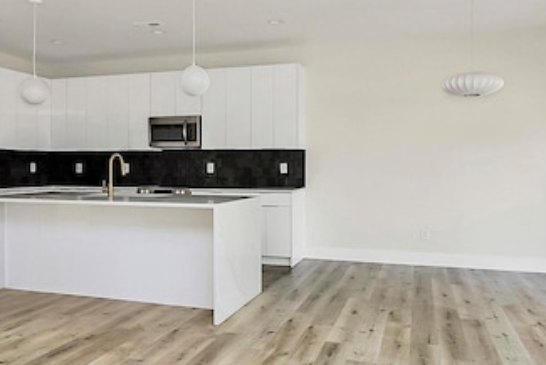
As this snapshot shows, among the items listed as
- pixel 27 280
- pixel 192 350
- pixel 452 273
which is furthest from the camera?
pixel 452 273

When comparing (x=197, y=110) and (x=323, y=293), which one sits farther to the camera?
(x=197, y=110)

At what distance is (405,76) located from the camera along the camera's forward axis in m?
6.41

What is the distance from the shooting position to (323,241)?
22.1 feet

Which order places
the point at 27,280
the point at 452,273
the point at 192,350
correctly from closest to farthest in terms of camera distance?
the point at 192,350
the point at 27,280
the point at 452,273

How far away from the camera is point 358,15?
541 centimetres

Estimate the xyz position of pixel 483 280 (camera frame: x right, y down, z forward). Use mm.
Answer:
(2168, 1010, 5612)

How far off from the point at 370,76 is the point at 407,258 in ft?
7.34

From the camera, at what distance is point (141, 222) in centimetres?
447

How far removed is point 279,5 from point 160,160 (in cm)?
305

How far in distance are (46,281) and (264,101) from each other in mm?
3218

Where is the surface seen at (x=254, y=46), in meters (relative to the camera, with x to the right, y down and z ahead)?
(-0.24, -1.73, 6.71)

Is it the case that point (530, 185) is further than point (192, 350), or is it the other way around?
point (530, 185)

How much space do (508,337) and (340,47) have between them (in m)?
4.04

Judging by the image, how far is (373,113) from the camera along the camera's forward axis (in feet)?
21.4

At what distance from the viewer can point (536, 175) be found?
606 cm

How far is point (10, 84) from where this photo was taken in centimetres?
666

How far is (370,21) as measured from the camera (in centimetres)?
560

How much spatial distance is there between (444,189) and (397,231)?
0.74m

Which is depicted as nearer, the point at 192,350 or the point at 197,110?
the point at 192,350

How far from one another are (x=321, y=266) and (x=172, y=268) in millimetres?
2319

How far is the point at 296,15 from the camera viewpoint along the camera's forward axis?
5.39 meters

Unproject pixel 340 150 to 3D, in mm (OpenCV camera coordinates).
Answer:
(825, -397, 6639)
